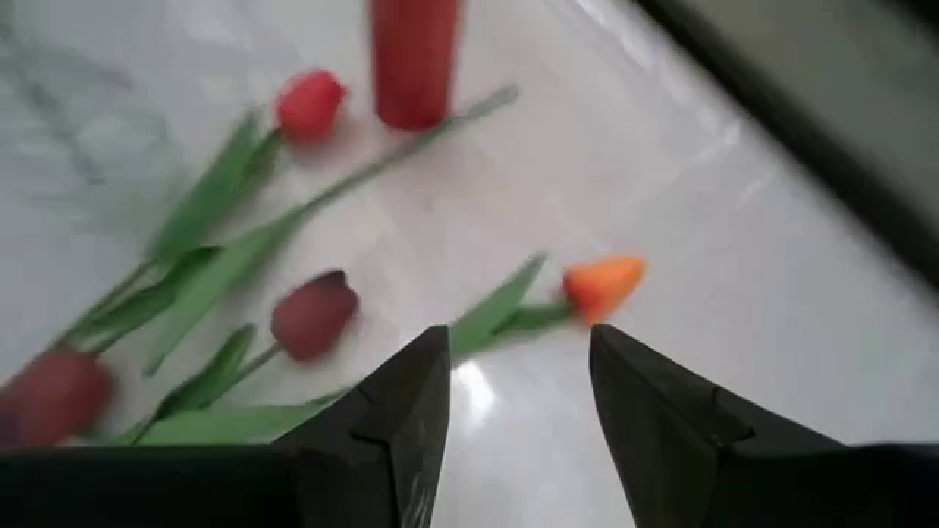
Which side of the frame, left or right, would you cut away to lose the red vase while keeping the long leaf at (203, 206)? Right.
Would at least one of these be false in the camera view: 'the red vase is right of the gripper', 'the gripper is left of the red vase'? Yes.
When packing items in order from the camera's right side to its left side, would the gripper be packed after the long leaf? No.
